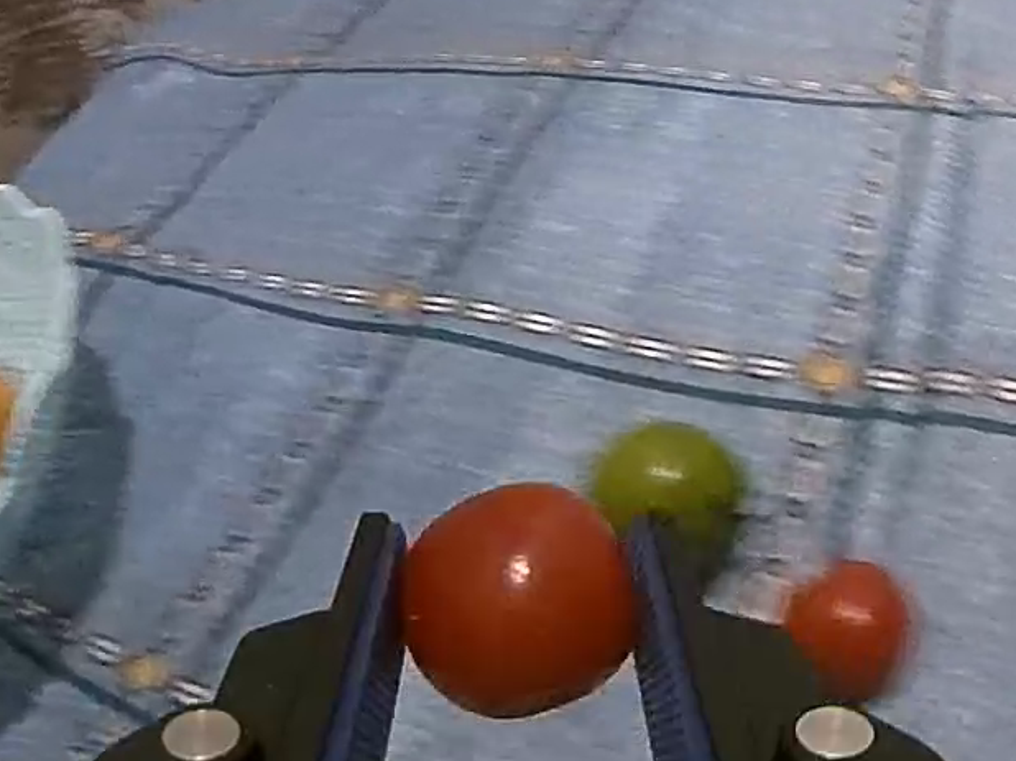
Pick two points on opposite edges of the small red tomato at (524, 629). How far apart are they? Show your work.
Physical span ≈ 2.6 cm
Edges: (475, 496), (553, 707)
Span in the image = √((553 − 475)² + (707 − 496)²) = 225 px
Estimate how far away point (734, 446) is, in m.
0.24
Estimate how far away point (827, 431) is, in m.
0.23
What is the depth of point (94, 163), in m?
0.41
